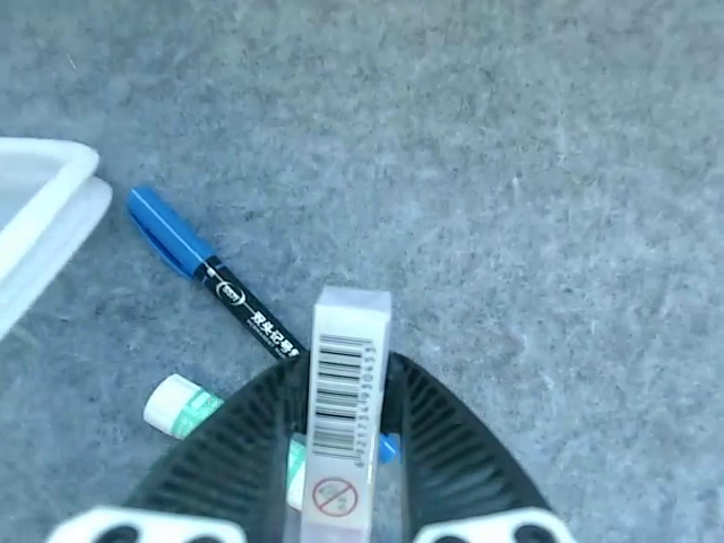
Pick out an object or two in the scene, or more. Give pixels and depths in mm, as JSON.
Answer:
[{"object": "blue pen", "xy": [209, 284], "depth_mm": 190}, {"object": "small white barcoded eraser", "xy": [342, 396], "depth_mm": 117}, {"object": "glue stick", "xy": [182, 405], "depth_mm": 185}]

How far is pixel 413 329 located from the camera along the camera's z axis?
0.189m

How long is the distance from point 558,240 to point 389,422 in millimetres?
101

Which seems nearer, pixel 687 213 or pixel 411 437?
pixel 411 437

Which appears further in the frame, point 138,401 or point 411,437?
point 138,401

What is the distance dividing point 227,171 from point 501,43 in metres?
0.113

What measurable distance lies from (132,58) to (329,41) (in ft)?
0.260

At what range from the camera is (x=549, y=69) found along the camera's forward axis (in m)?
0.185

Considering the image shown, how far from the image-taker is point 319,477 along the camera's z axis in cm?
12.2

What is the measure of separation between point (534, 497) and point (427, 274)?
11.3 centimetres

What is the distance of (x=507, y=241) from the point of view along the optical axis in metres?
0.186

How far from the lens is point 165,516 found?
0.076 metres

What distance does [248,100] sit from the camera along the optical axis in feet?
0.648

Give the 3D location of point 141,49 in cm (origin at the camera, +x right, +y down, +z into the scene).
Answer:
(-9.3, -8.8, 20.3)

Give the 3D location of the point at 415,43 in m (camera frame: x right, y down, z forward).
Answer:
(0.015, -0.085, 0.191)

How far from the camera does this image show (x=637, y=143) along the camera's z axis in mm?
181

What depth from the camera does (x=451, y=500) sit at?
0.269 feet
